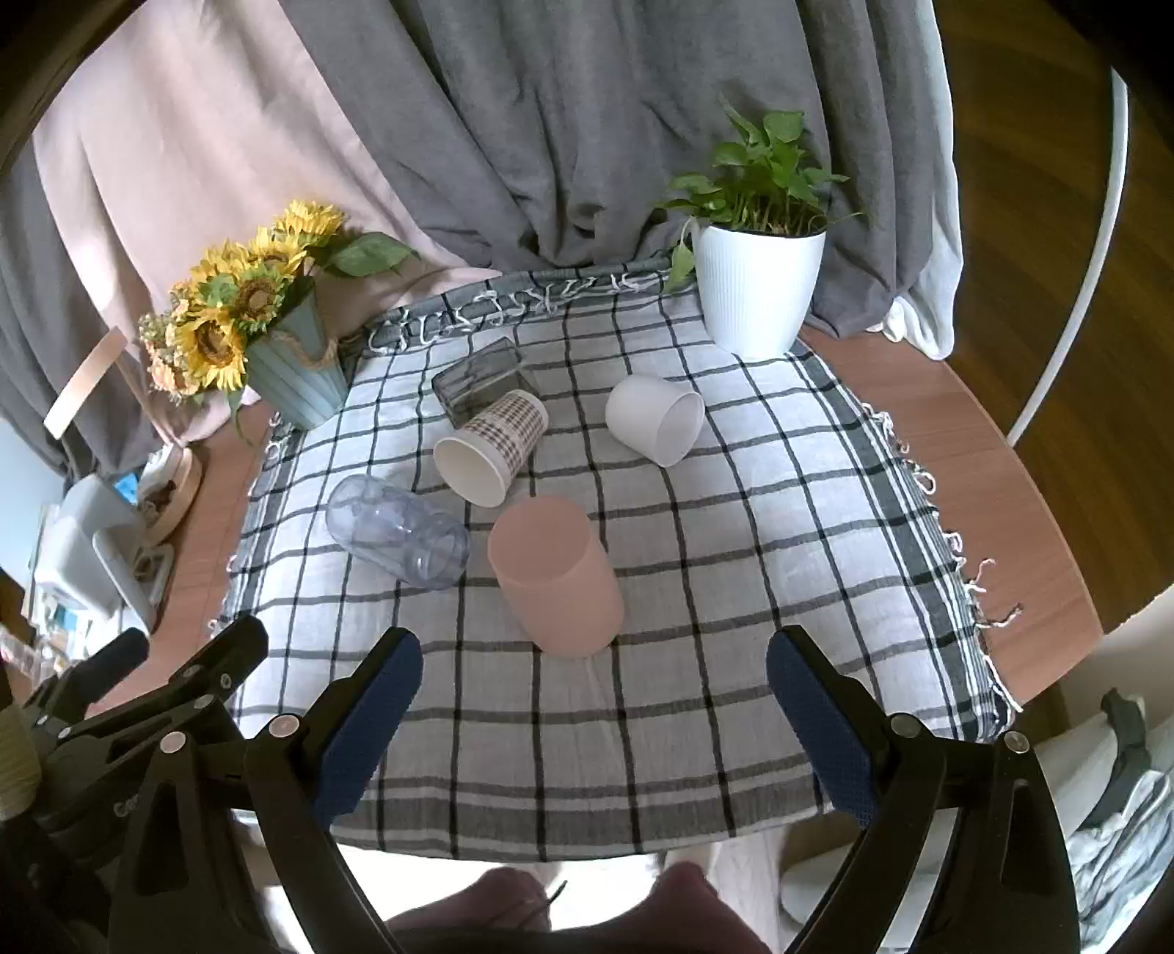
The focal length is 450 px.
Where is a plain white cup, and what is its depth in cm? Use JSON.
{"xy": [655, 419], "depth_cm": 34.5}
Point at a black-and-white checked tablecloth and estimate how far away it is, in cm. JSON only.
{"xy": [661, 734], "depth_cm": 26.4}
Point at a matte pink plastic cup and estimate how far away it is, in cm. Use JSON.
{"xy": [558, 577], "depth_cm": 22.5}
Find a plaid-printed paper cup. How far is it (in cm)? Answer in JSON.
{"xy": [490, 448], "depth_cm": 34.6}
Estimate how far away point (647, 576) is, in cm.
33.3
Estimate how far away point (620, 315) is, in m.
0.540
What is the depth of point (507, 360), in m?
0.449
